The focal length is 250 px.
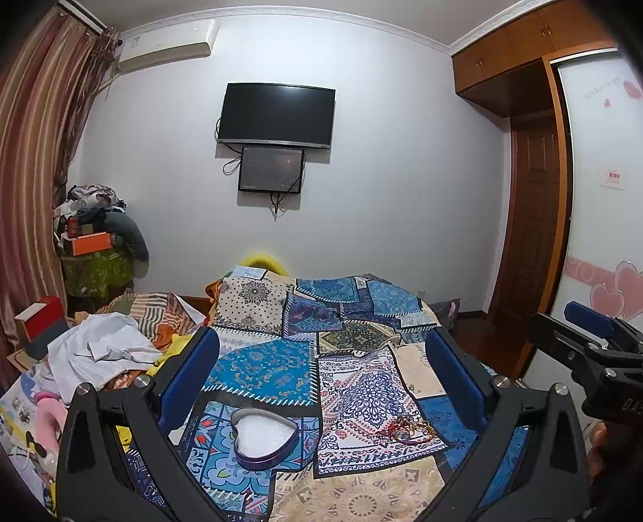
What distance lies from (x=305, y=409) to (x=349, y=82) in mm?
1874

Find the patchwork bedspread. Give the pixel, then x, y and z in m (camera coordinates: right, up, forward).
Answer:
(354,385), at (0.059, -0.234, 0.412)

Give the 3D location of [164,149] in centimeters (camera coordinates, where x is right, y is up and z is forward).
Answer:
(-109.4, 75.9, 134.2)

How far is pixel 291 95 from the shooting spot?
52.89 inches

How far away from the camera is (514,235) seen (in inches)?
67.34

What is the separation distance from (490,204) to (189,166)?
8.076 feet

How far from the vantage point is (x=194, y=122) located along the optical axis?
4.387ft

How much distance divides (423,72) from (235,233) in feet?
6.46

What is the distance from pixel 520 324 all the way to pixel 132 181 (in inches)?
128.59

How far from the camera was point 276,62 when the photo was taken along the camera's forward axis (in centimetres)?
131.6

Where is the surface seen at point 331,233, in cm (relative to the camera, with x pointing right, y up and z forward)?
(6.5, 17.1, 168.0)

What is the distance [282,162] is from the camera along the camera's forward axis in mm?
1440

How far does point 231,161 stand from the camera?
1.46 m

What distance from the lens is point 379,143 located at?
1576 millimetres

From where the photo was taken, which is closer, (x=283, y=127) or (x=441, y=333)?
(x=441, y=333)

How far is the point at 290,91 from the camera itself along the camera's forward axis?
4.377ft

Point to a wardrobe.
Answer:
[603,240]

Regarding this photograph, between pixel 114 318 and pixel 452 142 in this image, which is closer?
pixel 114 318

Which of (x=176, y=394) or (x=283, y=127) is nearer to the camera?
(x=176, y=394)

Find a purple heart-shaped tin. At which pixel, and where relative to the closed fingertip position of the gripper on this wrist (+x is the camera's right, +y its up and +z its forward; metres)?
[265, 441], offset (-0.079, -0.218, 0.136)
